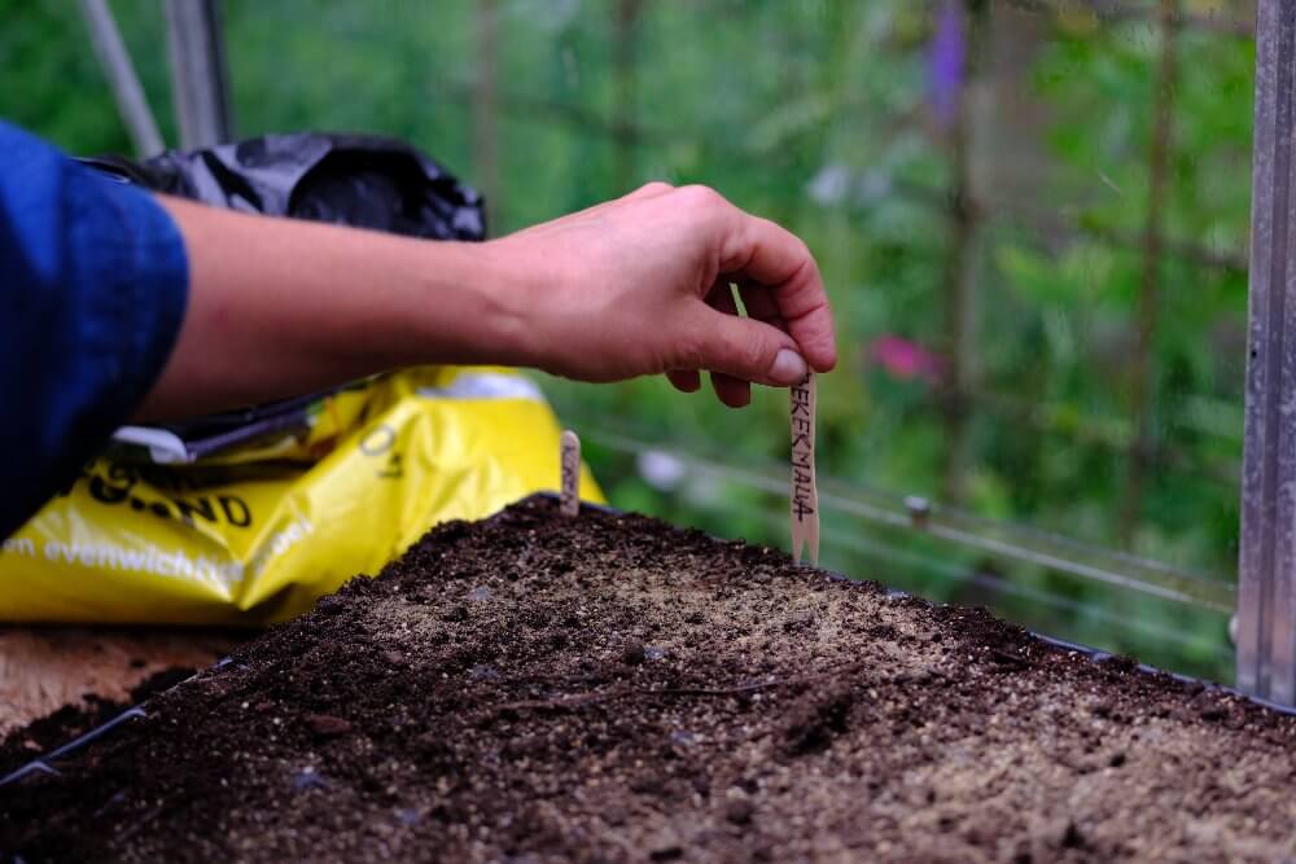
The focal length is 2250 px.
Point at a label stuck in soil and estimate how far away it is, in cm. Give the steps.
Position in the image: (804, 468)
Endpoints: (806, 372), (814, 566)
Apparent span = √((814 − 806)² + (566 − 372)²) = 194 px
True span ≈ 8.0 cm
Depth = focal length × true span / apparent span = 2250 × 8.0 / 194 = 92.8 cm
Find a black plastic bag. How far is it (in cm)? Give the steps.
Position in the image: (318, 183)
Endpoints: (84, 159), (481, 202)
Apparent span = √((481 − 84)² + (202 − 159)²) = 399 px
True span ≈ 20.2 cm
Depth = focal length × true span / apparent span = 2250 × 20.2 / 399 = 113.9 cm
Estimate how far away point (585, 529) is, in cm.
98.3
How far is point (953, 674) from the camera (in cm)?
83.5
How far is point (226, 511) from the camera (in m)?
1.105
